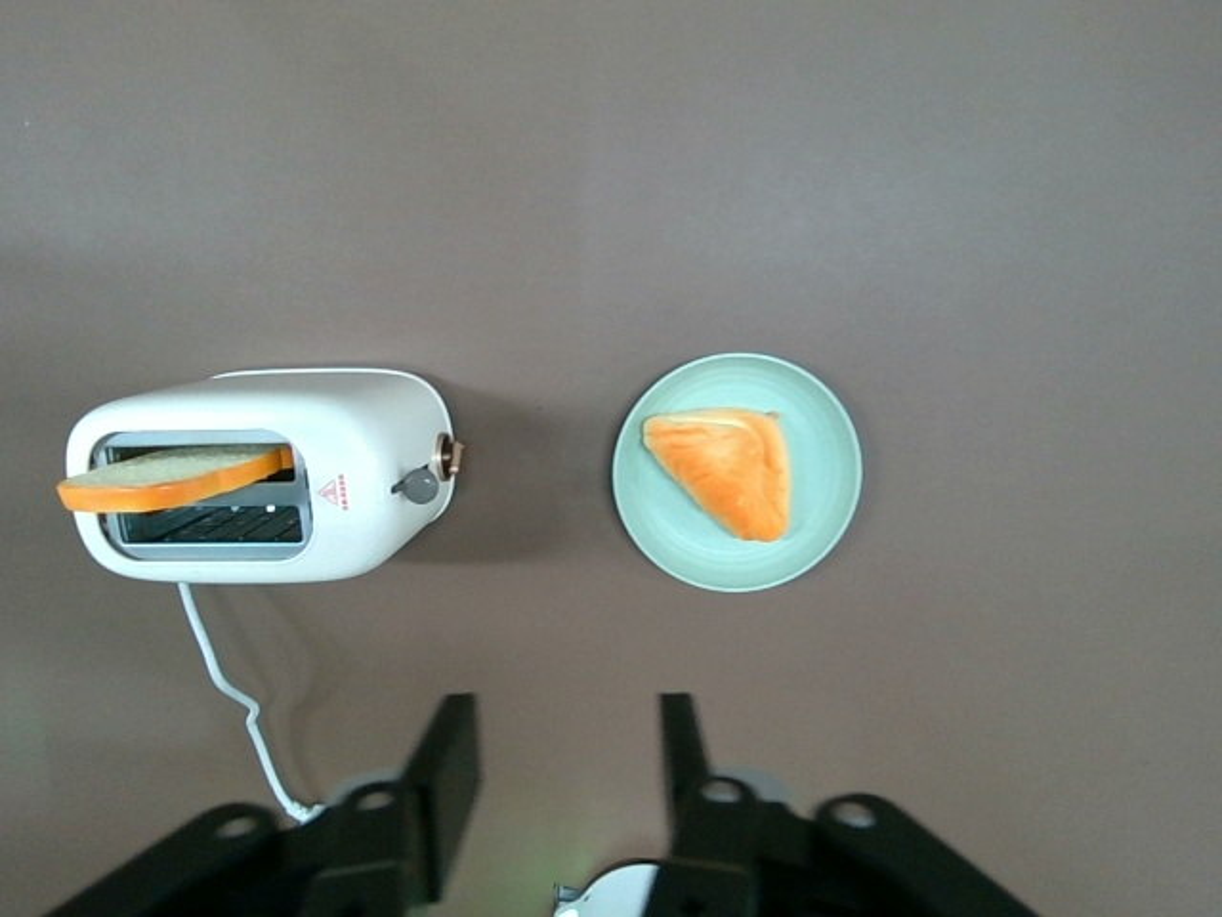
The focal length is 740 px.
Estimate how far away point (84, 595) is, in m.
0.68
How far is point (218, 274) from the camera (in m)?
0.61
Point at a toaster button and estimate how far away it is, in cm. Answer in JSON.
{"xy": [417, 484], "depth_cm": 49.2}
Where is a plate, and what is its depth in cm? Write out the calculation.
Position in the image: (825, 501)
Edges: (611, 472), (862, 472)
Apparent span = 862 − 611 = 251 px
Real span ≈ 20.1 cm
Depth = focal length × real span ÷ apparent span = 740 × 20.1 ÷ 251 = 59.3 cm
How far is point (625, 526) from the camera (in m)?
0.63
